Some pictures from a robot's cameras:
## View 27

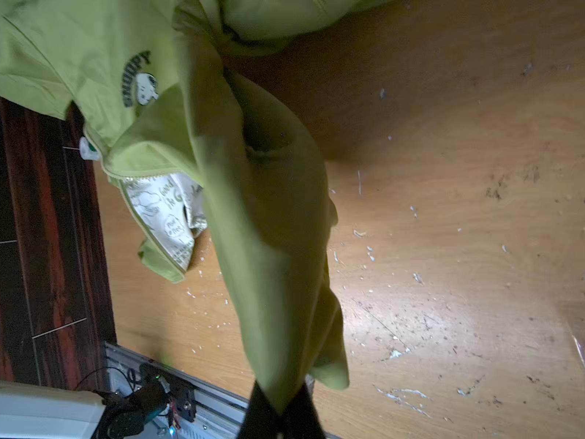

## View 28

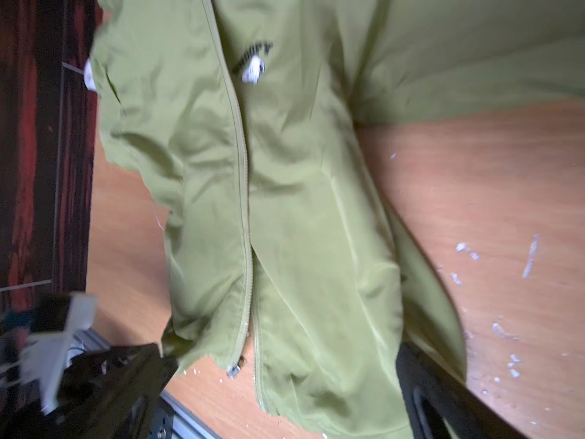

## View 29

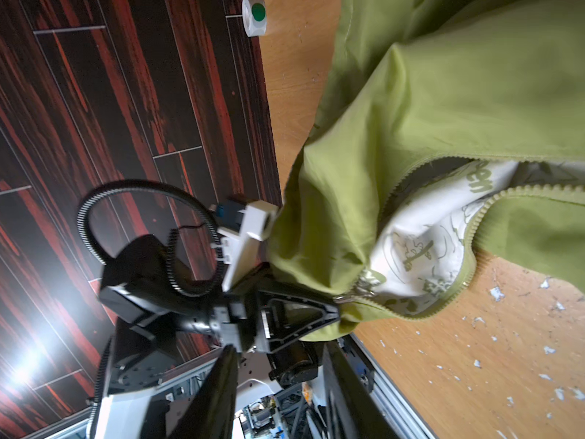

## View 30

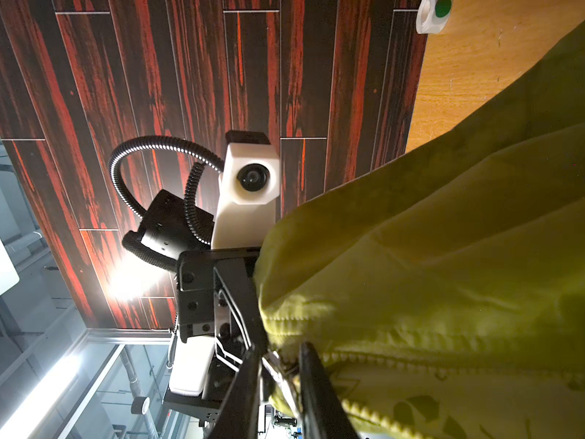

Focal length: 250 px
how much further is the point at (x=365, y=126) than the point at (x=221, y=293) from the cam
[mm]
428 mm.
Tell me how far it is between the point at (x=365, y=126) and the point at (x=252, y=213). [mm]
491 mm.
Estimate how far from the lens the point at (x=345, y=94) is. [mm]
553 mm.
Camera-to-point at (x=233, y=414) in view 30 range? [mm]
62 mm.
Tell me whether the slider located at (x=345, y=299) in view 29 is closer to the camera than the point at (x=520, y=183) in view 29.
No.
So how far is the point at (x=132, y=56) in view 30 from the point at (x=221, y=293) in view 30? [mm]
579 mm.
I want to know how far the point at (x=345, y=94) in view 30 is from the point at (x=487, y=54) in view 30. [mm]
270 mm.
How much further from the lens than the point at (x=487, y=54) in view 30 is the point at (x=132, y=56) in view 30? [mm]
166 mm.
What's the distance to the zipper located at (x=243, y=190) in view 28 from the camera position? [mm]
266 mm.
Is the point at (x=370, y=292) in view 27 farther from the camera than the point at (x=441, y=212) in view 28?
Yes.
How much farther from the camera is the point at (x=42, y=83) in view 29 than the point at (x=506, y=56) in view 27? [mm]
195 mm.
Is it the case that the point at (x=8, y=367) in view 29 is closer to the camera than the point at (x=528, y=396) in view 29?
No.
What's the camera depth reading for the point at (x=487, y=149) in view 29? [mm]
132 mm.
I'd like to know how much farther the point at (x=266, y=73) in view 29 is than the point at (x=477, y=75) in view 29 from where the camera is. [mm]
381 mm.
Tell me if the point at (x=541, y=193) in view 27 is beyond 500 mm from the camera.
No.
